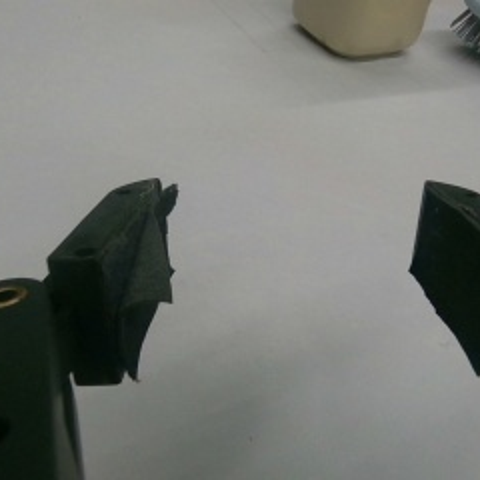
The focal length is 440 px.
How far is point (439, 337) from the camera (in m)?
0.158
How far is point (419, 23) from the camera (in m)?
0.313
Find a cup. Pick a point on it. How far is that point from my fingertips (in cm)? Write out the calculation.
Where the fingertips would meet: at (289, 221), depth ≈ 10.8 cm
Cup: at (361, 23), depth ≈ 28.9 cm
Forward = object depth - fingertip depth = 28.9 - 10.8 = 18.1 cm
Right of the fingertips ≈ 5.6 cm
Down from the fingertips ≈ -14.1 cm
Total distance = sqrt(forward^2 + right^2 + down^2) = sqrt(18.1^2 + 5.6^2 + (-14.1)^2) = 23.6 cm
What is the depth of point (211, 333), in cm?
14.5
